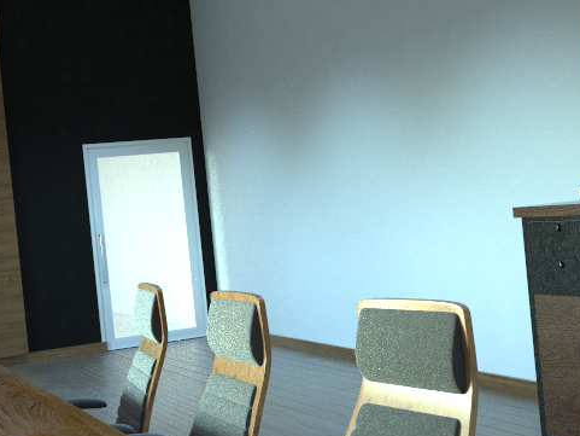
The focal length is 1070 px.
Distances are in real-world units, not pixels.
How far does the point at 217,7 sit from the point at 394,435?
8.81 m

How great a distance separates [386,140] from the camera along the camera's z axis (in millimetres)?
8165

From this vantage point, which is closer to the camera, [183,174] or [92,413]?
[92,413]

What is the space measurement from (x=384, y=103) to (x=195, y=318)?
4.26 metres

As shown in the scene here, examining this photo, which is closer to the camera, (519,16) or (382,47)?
(519,16)

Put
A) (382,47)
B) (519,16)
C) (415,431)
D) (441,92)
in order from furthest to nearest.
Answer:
(382,47), (441,92), (519,16), (415,431)

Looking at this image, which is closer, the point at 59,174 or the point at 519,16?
the point at 519,16

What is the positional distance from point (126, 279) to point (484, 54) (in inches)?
215

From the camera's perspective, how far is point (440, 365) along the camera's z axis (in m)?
2.42

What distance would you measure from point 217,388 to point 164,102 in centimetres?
838

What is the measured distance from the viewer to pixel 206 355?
32.9ft

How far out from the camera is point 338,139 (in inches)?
348

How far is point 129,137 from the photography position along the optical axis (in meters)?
11.2

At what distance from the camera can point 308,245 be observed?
9542 mm

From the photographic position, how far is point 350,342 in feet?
29.5

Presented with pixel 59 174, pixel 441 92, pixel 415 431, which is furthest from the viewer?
pixel 59 174

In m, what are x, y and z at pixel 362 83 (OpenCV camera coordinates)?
(0.56, -1.05, 8.41)

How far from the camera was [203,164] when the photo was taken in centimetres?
1160

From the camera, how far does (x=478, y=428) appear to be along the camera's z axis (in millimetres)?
6080

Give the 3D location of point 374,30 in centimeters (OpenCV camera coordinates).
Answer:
(64, -142, 817)

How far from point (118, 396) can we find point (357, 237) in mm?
2293

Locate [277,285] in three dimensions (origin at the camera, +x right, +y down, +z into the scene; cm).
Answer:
(-12, 65, 1021)

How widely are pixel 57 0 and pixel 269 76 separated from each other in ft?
8.56
